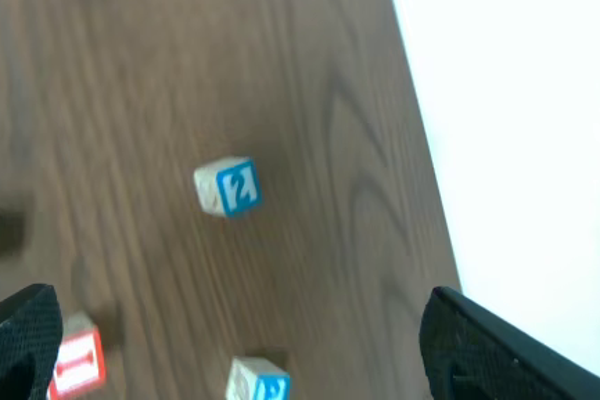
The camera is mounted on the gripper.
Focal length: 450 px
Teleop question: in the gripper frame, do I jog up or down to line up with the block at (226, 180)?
Move down.

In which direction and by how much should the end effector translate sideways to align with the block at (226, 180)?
Just about 0.6 cm left.

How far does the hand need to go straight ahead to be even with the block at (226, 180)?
Roughly 17.9 cm ahead of the tips.

